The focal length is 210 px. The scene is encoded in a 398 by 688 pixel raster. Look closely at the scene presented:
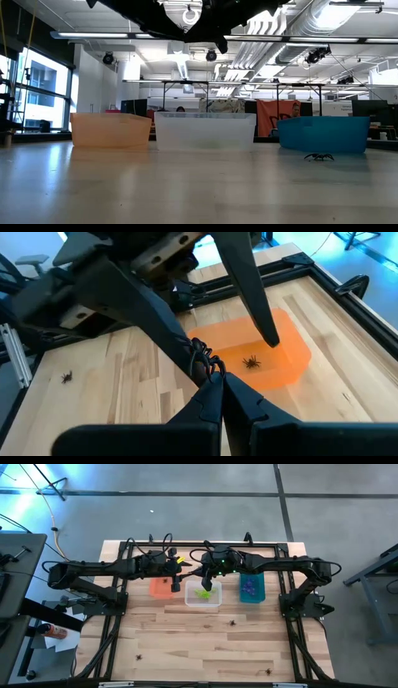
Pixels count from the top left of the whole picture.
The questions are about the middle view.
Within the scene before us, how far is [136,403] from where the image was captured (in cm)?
39.3

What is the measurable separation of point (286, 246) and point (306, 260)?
11.6 centimetres

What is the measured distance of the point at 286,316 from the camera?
0.364 metres

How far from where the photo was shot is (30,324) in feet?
0.388

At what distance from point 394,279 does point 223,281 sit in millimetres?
1859

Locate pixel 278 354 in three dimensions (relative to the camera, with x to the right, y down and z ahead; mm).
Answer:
(151, 21, 389)

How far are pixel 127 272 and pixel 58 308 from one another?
0.148ft

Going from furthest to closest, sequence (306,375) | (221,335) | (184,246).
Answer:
(221,335)
(306,375)
(184,246)

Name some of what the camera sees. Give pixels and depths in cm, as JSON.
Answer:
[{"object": "small black spider decoration", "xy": [201, 355], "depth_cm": 11.0}]

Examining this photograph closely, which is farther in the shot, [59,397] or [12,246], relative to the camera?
[12,246]

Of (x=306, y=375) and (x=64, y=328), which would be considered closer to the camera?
(x=64, y=328)

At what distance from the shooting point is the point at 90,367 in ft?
1.587

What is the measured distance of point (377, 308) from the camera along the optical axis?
1.455 m

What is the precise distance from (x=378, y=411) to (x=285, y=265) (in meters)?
0.398

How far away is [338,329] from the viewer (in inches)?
15.52

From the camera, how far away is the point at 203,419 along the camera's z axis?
60mm

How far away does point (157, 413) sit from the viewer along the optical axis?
1.213 feet

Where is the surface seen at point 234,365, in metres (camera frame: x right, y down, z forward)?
(0.069, 0.042, 0.396)
